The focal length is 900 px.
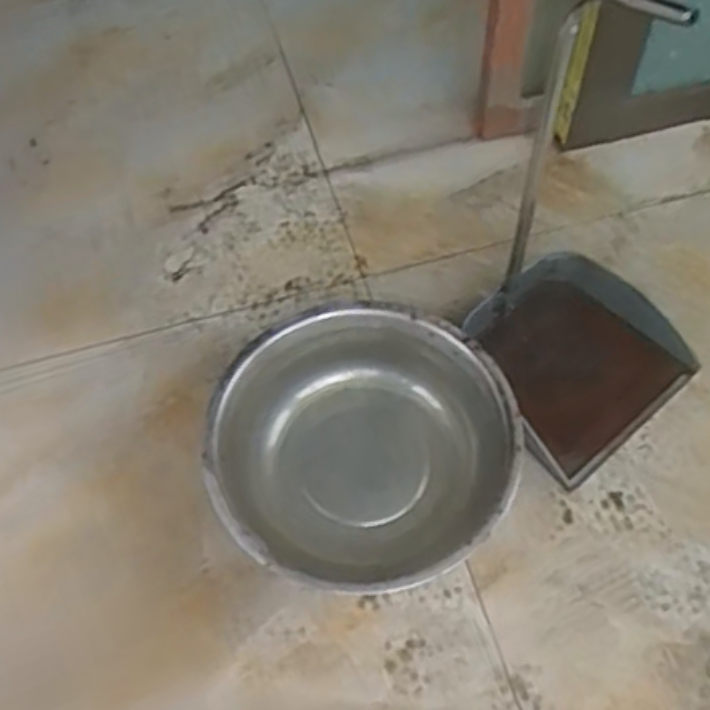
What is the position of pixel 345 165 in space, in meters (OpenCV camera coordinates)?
(-0.015, -0.305, 1.445)

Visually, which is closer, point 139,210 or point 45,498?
point 45,498

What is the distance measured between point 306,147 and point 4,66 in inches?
23.27

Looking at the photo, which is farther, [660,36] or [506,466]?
[660,36]

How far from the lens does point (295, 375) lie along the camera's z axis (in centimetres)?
116.0

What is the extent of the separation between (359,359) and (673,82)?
696 millimetres

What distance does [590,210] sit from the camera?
55.17 inches

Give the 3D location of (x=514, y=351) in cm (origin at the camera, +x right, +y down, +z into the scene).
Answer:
(21.9, -0.4, 123.4)

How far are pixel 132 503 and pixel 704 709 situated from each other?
721 mm

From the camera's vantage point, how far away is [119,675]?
3.434 feet

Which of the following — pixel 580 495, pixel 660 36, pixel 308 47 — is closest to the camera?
pixel 580 495

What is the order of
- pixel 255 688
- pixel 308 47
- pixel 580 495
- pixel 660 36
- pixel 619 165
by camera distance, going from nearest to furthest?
pixel 255 688, pixel 580 495, pixel 660 36, pixel 619 165, pixel 308 47

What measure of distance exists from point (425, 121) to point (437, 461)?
2.054 feet

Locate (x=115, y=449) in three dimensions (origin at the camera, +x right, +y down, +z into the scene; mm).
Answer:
(-315, 125, 1184)

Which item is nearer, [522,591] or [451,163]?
[522,591]

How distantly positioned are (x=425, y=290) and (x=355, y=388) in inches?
9.48

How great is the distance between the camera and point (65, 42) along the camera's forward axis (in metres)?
1.629

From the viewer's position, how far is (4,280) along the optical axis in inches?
49.90

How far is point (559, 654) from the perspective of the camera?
3.446 feet

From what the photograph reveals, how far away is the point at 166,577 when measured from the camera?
3.599 ft

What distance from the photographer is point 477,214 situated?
4.546 feet

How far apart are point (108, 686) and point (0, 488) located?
292mm

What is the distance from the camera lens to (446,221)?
1.380 meters
